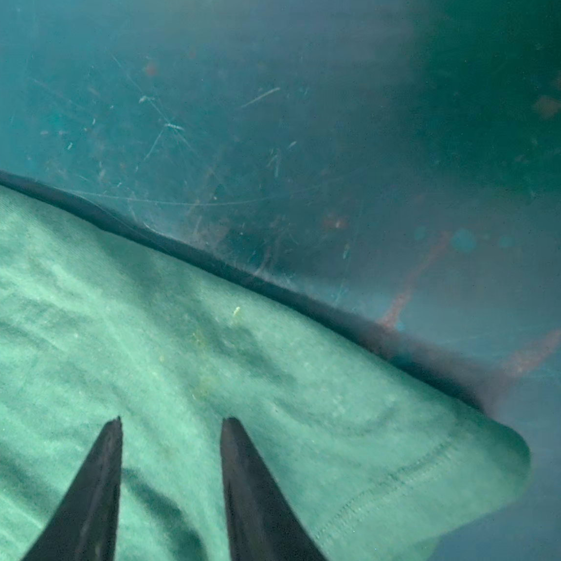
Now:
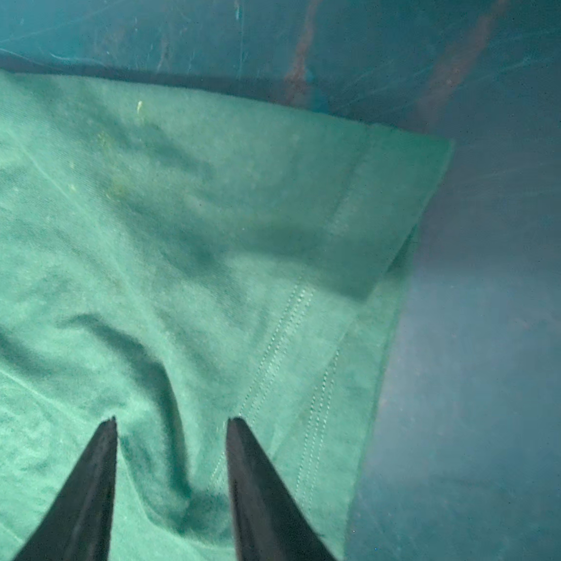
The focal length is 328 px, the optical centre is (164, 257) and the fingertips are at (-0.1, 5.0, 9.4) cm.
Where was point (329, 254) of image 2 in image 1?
[396, 496]
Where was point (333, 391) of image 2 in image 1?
out of view
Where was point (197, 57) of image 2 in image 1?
[297, 276]
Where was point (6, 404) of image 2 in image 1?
[7, 528]
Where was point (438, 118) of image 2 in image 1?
[506, 396]
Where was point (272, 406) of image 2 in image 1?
out of view
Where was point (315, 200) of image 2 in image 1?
[395, 452]
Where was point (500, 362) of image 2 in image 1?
out of view
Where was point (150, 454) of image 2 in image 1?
out of view
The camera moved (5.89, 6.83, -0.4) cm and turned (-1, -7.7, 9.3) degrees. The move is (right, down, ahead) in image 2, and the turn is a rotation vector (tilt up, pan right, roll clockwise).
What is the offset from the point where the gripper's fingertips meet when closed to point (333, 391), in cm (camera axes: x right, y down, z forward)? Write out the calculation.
Match in image 1: out of view, so can't triangulate
Depth: about 14.2 cm
Right of the camera: about 7.3 cm
Down from the camera: about 5.4 cm
Offset = (right, down, depth) - fingertips = (7.3, 5.4, 14.2) - (-0.1, 5.0, 9.4) = (7.4, 0.4, 4.8) cm
Between the fingers? no
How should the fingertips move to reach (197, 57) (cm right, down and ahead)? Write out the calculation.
Match in image 1: (297, 276)
Lens distortion: small
With the camera's turn undone = (297, 276) rotated by (1, 7.7, -9.3) degrees = (352, 244)
Parallax in y = 244 - 57 = 187 px
Pixels from centre = 244 - 257 = -13 px
Depth = (focal length * move down - pixels from centre * move ahead) / parallax = (328 * 6.83 - (-13) * (-0.4)) / 187 = (2240.24 - 5.2) / 187 = 2235.04 / 187 = 12.0 cm
Right of the camera: about 1.2 cm
Down from the camera: about -6.9 cm
Offset = (right, down, depth) - fingertips = (1.2, -6.9, 12.0) - (-0.1, 5.0, 9.4) = (1.3, -11.9, 2.6) cm
Between the fingers? no
